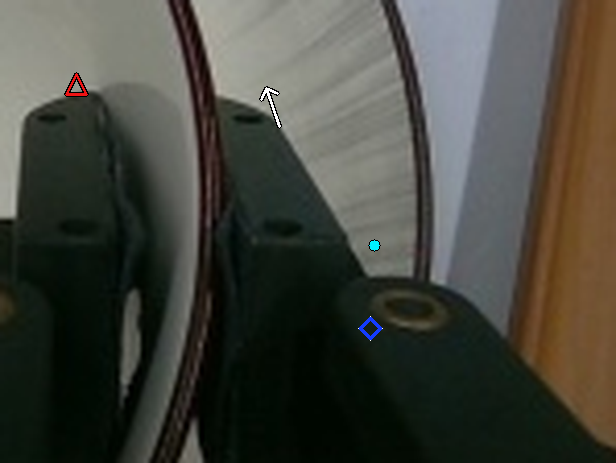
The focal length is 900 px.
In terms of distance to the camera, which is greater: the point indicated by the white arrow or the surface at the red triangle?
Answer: The point indicated by the white arrow.
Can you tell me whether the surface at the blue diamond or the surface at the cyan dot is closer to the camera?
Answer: The surface at the blue diamond.
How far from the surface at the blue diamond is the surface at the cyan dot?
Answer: 48 mm.
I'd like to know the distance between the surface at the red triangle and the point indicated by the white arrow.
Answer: 32 mm.
